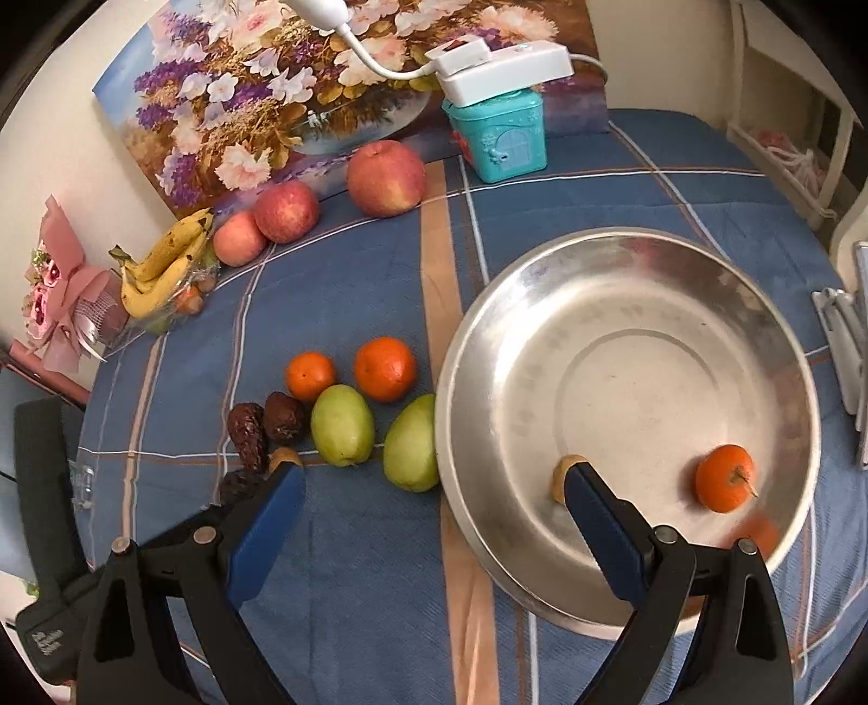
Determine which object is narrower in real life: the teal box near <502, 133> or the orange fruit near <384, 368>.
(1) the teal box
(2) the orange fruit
2
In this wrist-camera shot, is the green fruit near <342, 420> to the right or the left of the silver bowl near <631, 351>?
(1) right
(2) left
2
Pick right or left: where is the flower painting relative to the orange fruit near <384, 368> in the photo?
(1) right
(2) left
2
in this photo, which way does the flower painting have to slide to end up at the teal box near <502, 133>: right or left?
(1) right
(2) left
1
